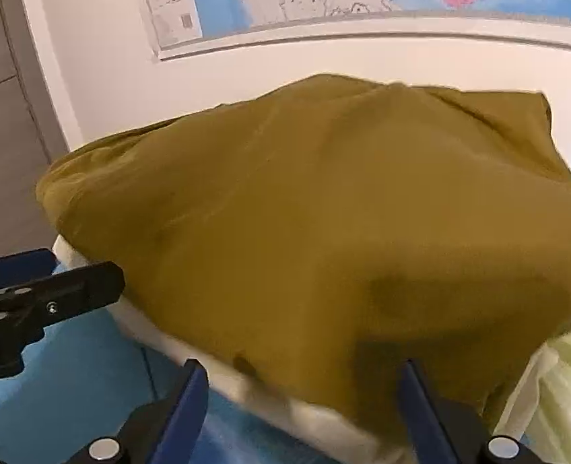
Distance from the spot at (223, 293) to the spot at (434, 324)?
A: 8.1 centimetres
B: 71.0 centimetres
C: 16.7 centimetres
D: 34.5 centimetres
A
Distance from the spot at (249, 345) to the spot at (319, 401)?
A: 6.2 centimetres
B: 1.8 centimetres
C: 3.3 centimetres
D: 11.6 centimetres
C
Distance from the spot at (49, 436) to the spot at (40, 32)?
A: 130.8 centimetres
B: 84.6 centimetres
A
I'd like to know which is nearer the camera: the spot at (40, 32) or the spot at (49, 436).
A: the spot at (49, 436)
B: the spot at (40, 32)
A
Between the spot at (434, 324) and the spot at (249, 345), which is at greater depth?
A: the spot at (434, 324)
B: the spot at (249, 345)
B
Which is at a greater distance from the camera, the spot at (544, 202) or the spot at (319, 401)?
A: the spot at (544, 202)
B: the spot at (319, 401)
A
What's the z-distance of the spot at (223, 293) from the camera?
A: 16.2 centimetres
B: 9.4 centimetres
A
